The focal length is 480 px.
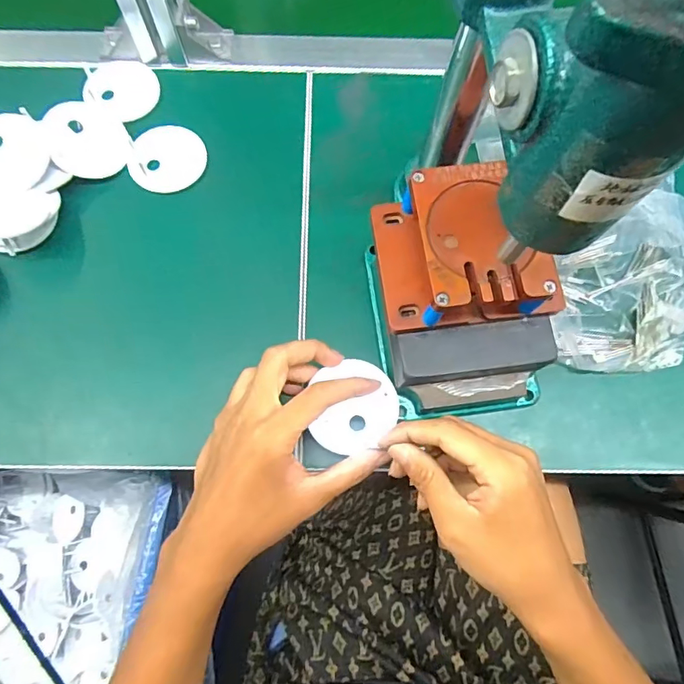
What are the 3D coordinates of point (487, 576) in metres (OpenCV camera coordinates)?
(0.082, 0.131, 0.271)

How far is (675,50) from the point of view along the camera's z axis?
4.21 inches

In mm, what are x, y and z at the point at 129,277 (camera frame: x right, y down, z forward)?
(-169, -51, 383)

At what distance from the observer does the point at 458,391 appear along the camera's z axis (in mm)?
323

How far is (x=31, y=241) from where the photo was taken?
37.2 cm

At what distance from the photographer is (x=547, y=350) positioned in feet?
0.99

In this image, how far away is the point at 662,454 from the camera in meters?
0.34

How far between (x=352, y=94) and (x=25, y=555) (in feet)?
2.40

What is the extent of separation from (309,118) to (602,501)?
92.4 centimetres

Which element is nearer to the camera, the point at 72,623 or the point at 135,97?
the point at 135,97

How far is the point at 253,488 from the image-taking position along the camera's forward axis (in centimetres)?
28.3

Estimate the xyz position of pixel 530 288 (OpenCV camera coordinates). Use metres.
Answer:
(0.103, -0.029, 0.265)

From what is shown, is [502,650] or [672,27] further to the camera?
[502,650]

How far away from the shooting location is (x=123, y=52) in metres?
0.42

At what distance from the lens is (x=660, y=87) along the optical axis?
0.380 feet

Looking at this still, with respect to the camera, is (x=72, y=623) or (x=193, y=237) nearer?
(x=193, y=237)

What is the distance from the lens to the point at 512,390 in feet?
1.07

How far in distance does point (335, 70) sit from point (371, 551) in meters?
0.45

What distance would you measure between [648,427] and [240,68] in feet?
1.46

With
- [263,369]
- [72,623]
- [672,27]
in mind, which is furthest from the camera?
[72,623]

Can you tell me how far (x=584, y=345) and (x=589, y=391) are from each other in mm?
35

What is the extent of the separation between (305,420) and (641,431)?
0.25 meters

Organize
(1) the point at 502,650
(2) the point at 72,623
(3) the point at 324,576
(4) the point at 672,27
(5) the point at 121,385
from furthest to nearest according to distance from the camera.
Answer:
1. (2) the point at 72,623
2. (3) the point at 324,576
3. (1) the point at 502,650
4. (5) the point at 121,385
5. (4) the point at 672,27
